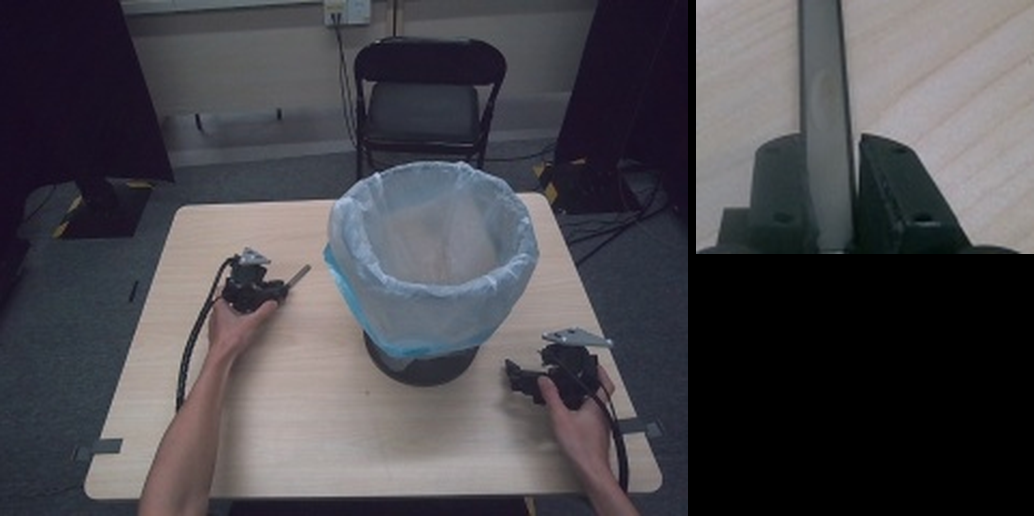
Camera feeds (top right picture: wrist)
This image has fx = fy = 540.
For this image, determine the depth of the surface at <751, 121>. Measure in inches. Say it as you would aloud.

five inches

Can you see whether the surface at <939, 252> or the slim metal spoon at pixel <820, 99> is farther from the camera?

the slim metal spoon at pixel <820, 99>

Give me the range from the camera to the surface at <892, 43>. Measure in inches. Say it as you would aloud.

six inches

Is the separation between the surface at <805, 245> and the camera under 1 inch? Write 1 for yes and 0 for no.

0

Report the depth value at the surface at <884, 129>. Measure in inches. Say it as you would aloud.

five inches

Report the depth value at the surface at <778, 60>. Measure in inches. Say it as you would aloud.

five inches

